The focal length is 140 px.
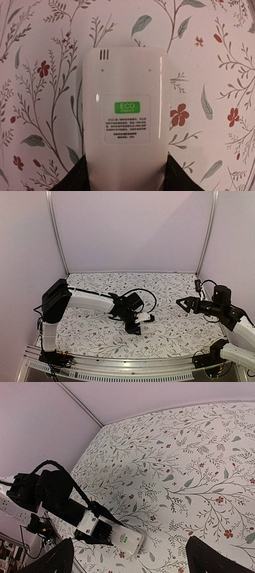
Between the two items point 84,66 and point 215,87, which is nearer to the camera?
point 84,66

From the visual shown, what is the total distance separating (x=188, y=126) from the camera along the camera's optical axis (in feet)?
0.340

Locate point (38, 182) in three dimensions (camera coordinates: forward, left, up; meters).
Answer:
(0.100, 0.092, -0.093)

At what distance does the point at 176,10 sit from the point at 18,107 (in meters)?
0.178

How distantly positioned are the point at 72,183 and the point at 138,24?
0.416 feet

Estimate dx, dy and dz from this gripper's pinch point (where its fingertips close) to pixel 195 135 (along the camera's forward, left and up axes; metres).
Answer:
(0.011, -0.060, 0.017)

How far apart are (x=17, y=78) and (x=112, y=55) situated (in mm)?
100

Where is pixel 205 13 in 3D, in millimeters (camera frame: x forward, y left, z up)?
(108, -82, 83)

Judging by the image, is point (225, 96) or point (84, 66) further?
point (225, 96)

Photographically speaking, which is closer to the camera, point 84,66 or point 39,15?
point 84,66

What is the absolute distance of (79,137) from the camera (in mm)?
102

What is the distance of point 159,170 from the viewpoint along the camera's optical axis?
0.081 metres

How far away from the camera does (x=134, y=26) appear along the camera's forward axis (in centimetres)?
10.6

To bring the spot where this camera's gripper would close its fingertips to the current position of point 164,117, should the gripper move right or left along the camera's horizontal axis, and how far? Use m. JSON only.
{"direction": "right", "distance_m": 0.023}

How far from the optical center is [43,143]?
10.2 cm

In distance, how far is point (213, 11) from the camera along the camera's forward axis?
0.354ft

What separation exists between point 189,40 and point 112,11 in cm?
7.4

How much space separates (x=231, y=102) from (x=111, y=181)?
12.5 centimetres

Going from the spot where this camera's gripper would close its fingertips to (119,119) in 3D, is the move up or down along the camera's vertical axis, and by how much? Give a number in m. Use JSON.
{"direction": "up", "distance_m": 0.037}

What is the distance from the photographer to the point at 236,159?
0.338 ft

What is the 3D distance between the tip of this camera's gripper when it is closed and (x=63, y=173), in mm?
63

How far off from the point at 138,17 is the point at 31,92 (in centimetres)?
11.8

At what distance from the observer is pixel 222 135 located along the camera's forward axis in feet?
0.340

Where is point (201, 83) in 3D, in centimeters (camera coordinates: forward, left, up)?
(10.5, -6.4, 0.9)

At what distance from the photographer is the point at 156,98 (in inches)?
3.22
